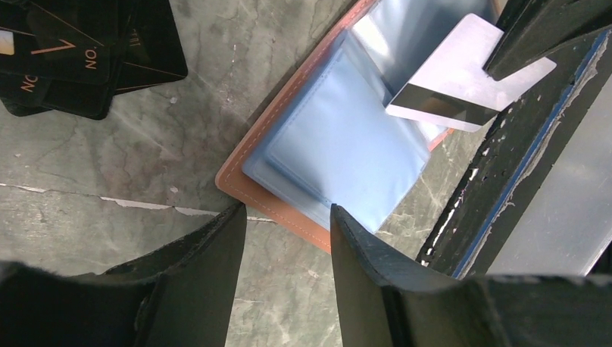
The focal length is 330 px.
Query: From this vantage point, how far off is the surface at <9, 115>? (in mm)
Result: Looks like 95 mm.
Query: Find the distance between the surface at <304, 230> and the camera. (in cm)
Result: Roughly 17.1 cm.
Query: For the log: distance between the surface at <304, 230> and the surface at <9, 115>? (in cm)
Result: It comes to 12.5 cm.
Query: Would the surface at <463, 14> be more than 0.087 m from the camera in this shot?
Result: Yes
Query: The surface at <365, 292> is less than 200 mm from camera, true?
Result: Yes
